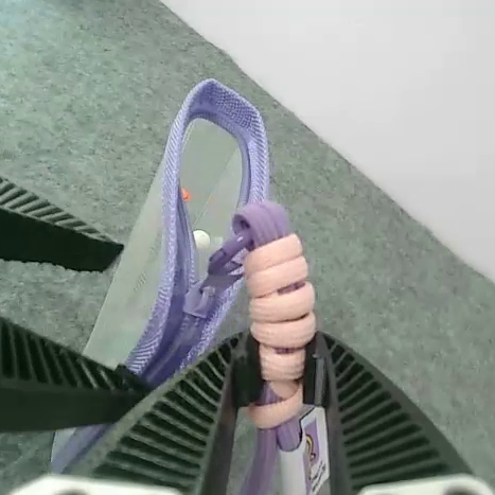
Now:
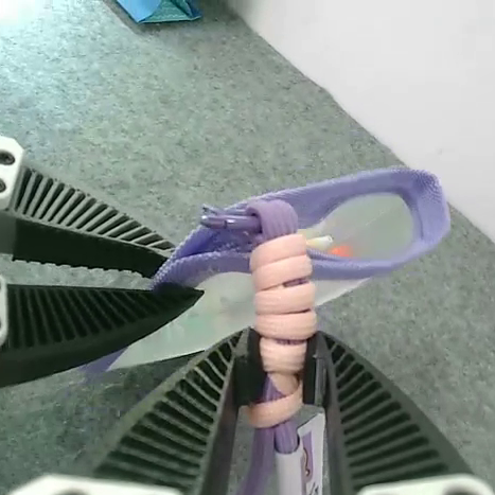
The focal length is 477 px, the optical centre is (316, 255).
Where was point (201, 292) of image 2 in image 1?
moved
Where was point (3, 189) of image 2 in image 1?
out of view
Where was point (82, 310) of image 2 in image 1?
moved
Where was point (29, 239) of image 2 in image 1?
moved
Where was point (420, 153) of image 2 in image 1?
[322, 116]
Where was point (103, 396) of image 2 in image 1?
hidden
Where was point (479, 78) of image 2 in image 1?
[373, 42]
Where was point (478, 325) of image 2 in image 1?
[381, 279]
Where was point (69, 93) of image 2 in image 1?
out of view
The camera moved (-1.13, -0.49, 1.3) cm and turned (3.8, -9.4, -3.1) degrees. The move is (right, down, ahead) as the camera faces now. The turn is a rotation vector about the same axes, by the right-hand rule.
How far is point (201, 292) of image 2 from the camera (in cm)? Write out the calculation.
In image 1: it moved, so can't triangulate
Depth by eye ~ 18.2 cm
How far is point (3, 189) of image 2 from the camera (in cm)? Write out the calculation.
In image 1: out of view, so can't triangulate
Depth by eye ~ 14.1 cm
